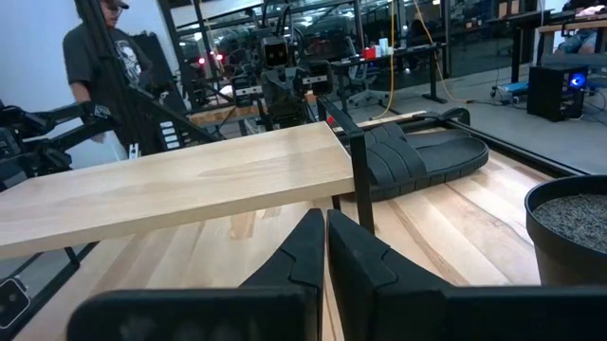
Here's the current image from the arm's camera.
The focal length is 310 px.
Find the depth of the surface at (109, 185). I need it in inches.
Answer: Close to 12.3 in.
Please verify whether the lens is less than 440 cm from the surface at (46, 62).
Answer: Yes
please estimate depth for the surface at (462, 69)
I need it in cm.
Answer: Roughly 489.6 cm from the viewpoint.
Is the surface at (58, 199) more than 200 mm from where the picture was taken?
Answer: Yes
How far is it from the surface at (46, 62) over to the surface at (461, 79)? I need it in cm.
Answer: Just about 573.6 cm.
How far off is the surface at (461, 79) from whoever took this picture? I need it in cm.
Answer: It's about 514.8 cm away.
